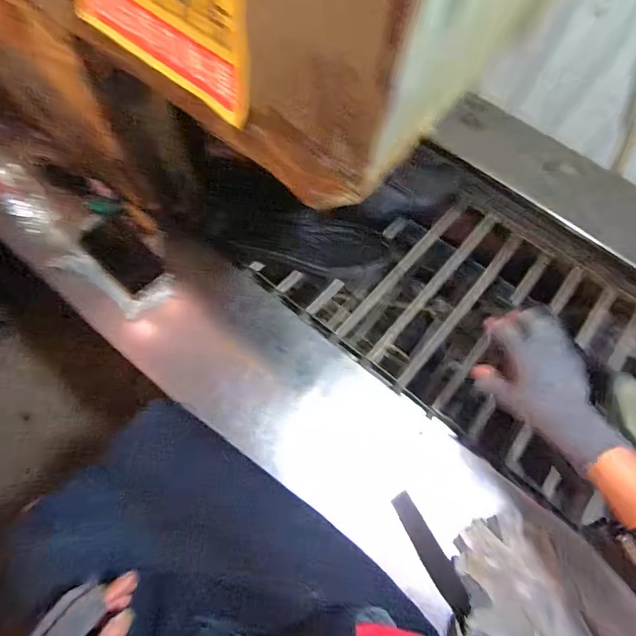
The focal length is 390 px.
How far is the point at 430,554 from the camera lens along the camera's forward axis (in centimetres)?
49.6

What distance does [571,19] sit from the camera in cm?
71.9

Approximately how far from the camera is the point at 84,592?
36.5 cm

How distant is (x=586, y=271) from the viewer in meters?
0.78

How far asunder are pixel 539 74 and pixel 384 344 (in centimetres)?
66.6

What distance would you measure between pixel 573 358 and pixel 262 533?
43.5cm

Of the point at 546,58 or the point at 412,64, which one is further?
the point at 546,58

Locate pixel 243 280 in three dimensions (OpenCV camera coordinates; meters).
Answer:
(-0.127, -0.064, 0.660)

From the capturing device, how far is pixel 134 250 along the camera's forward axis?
66.2cm

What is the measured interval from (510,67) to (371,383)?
746 mm

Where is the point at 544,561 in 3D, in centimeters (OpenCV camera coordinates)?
(28.6, 30.7, 49.3)

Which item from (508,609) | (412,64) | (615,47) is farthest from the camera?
(615,47)

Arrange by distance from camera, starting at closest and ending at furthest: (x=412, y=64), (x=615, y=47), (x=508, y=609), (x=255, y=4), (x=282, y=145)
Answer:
(x=412, y=64) < (x=255, y=4) < (x=282, y=145) < (x=508, y=609) < (x=615, y=47)

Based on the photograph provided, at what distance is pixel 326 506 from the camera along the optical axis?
56.2 centimetres

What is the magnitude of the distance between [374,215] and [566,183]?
42.8cm

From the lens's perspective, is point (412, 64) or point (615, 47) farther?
point (615, 47)

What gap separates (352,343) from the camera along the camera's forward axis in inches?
25.82

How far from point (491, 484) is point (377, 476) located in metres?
0.15

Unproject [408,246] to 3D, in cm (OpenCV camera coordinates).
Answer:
(16.8, -13.4, 72.6)

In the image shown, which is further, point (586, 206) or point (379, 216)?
point (586, 206)

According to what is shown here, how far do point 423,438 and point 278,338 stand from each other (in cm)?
27.0

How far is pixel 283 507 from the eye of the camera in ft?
1.64

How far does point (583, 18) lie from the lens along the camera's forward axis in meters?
0.71
